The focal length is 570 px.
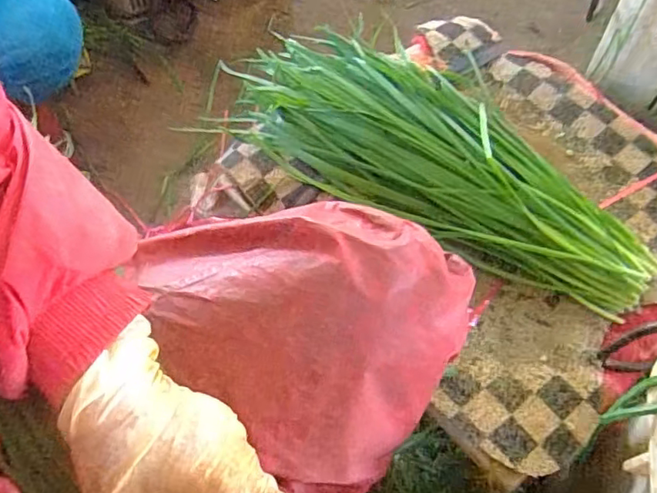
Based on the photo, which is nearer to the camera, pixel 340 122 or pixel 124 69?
pixel 340 122

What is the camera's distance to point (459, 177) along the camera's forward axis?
548 mm

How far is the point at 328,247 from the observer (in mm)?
346

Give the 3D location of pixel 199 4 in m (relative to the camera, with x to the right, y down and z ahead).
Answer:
(-0.255, -0.479, 1.129)

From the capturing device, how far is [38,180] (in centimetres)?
27.5

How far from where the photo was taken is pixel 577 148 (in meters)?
0.624

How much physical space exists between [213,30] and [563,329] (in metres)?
0.877

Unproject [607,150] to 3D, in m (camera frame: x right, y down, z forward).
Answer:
(0.299, -0.103, 0.616)

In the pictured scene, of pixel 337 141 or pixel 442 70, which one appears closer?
pixel 337 141

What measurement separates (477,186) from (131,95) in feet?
2.356

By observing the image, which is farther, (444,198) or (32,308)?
(444,198)

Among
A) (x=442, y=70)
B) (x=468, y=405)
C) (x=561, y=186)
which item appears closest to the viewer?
(x=468, y=405)

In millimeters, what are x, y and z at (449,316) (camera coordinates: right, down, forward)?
(75, 43, 357)

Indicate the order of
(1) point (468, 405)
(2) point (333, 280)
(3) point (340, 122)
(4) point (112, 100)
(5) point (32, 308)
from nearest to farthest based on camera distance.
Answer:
(5) point (32, 308)
(2) point (333, 280)
(1) point (468, 405)
(3) point (340, 122)
(4) point (112, 100)

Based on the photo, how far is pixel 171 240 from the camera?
0.401 meters

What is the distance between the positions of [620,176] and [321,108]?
32.2cm

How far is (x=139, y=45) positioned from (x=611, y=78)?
0.818 metres

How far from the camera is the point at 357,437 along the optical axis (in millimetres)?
347

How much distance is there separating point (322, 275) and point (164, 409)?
119 millimetres

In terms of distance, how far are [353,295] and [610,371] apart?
0.976ft

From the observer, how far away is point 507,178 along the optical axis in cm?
54.0

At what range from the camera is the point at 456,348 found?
0.375 meters

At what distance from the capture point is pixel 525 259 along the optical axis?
1.733 feet
